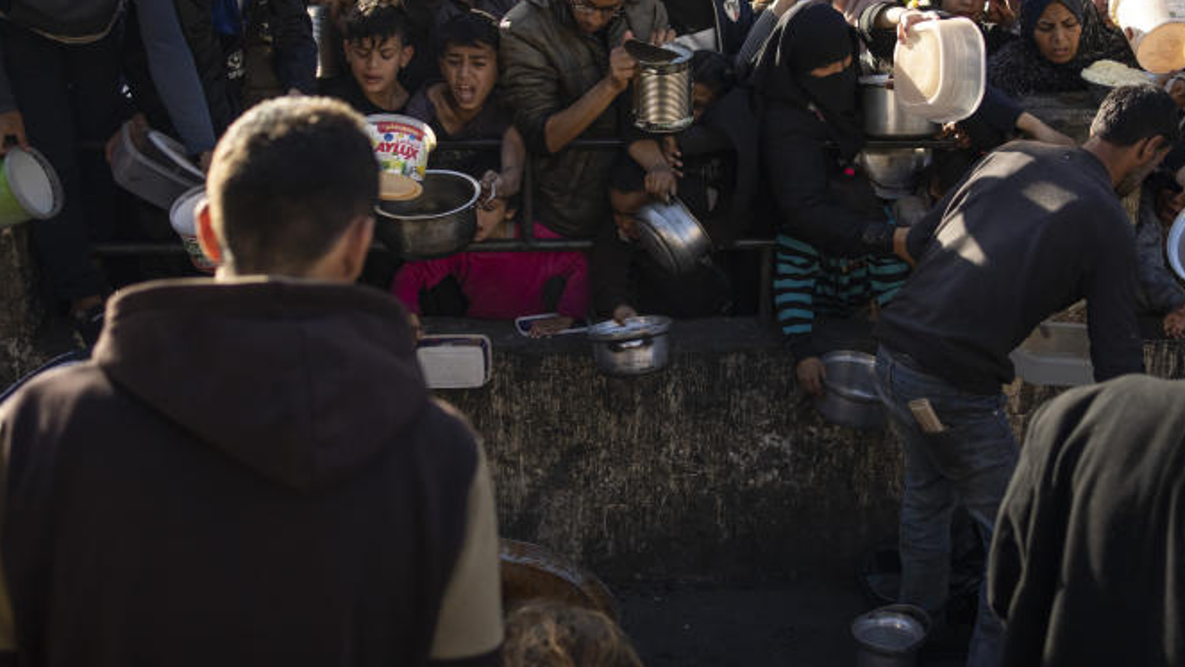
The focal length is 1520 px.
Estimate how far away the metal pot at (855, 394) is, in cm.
464.5
